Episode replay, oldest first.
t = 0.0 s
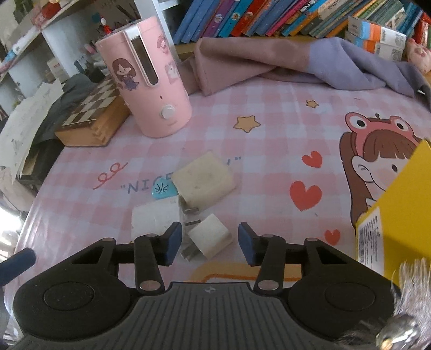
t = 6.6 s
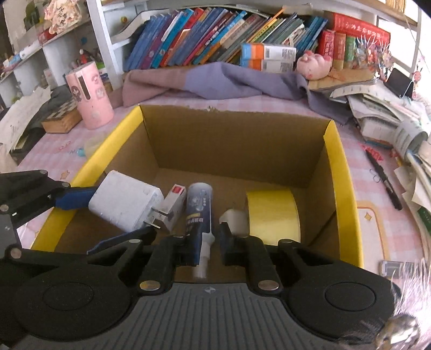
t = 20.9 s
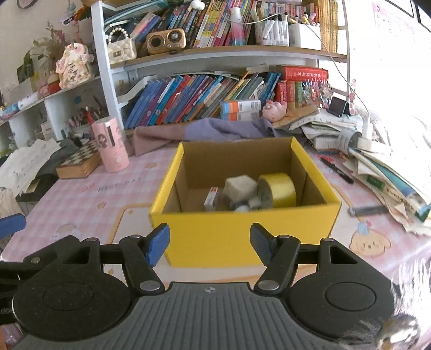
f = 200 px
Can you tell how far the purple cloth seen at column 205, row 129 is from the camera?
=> 26.4 inches
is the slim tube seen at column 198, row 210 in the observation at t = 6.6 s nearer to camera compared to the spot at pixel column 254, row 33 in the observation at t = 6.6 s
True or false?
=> true
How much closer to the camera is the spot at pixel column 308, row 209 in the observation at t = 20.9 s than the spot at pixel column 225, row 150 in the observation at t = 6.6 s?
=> 1.6 inches
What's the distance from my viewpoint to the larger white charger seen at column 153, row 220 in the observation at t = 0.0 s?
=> 7.1 inches
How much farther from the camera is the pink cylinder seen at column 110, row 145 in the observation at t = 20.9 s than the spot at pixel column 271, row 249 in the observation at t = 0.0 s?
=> 18.0 inches
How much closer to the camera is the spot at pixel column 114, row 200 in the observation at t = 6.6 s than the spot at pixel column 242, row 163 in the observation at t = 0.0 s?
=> 3.2 inches
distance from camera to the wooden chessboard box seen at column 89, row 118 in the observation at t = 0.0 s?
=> 11.4 inches
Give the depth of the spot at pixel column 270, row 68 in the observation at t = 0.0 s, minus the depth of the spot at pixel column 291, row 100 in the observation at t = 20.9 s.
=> -17.4 inches
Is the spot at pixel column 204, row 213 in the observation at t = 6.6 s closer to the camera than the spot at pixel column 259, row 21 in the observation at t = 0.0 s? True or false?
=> true
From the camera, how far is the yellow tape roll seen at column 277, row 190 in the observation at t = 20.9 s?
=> 12.2 inches
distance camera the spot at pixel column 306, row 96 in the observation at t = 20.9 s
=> 26.3 inches
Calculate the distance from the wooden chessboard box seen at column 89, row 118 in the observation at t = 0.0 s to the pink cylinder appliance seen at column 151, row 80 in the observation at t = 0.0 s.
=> 6.3 inches
